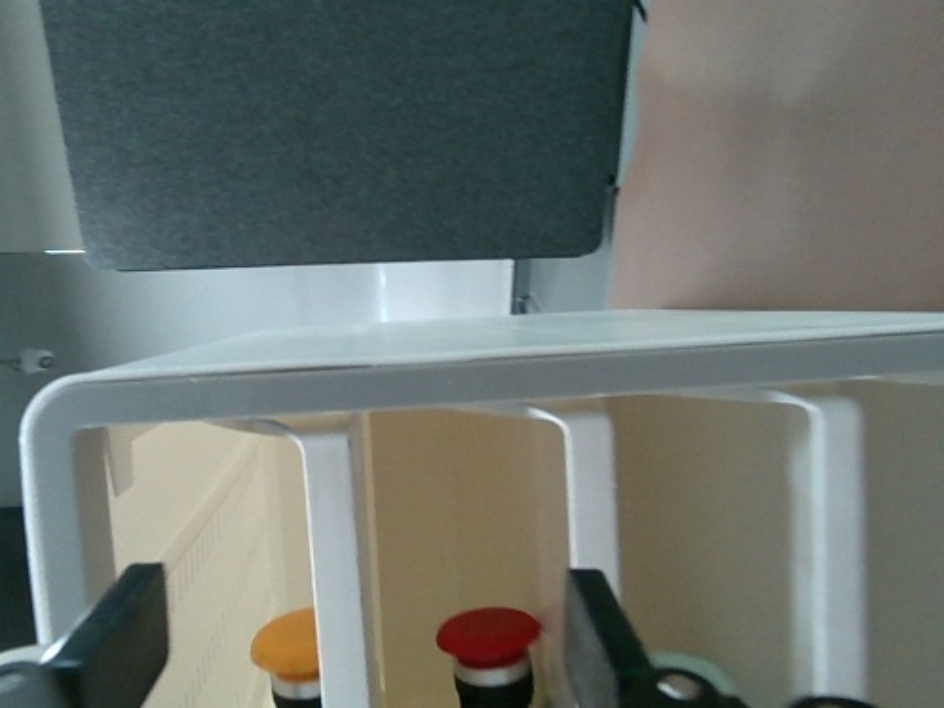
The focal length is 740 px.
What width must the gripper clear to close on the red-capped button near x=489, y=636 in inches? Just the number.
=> 0.9
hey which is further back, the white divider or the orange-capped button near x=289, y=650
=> orange-capped button
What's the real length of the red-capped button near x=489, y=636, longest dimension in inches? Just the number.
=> 1.5
